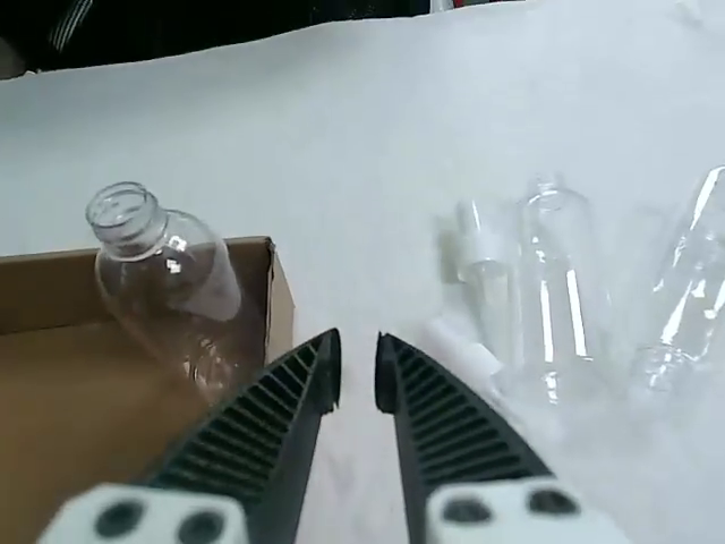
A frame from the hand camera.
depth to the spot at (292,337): 243 millimetres.
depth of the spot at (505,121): 322 millimetres.
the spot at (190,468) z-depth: 86 millimetres.
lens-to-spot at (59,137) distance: 343 millimetres.
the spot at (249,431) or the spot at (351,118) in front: The spot at (249,431).
